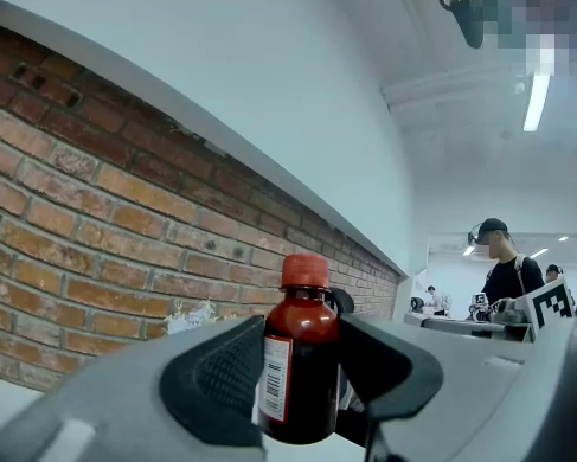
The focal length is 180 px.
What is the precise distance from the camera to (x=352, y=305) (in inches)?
31.96

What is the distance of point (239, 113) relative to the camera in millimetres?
340

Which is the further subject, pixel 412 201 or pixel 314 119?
pixel 412 201

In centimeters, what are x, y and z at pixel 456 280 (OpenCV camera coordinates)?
(516.6, 155.4, 408.7)

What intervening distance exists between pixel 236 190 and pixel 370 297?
1.32m

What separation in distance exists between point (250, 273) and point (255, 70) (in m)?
0.56

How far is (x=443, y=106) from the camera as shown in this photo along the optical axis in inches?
51.18

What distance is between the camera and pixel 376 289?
4.680 ft

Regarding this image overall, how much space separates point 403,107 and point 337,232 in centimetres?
150.6

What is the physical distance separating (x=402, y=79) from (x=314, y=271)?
1.92 metres

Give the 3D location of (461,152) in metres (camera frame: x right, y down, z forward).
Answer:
(2.434, -1.132, 1.755)

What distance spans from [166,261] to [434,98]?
2.11 m

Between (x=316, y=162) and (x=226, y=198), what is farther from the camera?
(x=316, y=162)

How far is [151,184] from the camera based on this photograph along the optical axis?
0.34 metres

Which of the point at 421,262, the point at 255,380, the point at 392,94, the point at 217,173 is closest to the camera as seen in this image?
the point at 255,380

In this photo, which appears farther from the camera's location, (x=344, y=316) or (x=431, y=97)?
(x=431, y=97)

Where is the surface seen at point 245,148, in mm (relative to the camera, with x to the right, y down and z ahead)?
(-101, -191, 389)

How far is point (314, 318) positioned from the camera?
101 mm

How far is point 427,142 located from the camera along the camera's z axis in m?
1.88

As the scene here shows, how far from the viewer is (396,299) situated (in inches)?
84.11

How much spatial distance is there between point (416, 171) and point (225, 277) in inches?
128.30

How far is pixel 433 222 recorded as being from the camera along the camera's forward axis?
2.18 metres

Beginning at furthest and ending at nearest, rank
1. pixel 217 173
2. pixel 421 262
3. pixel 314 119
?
pixel 421 262 > pixel 314 119 > pixel 217 173
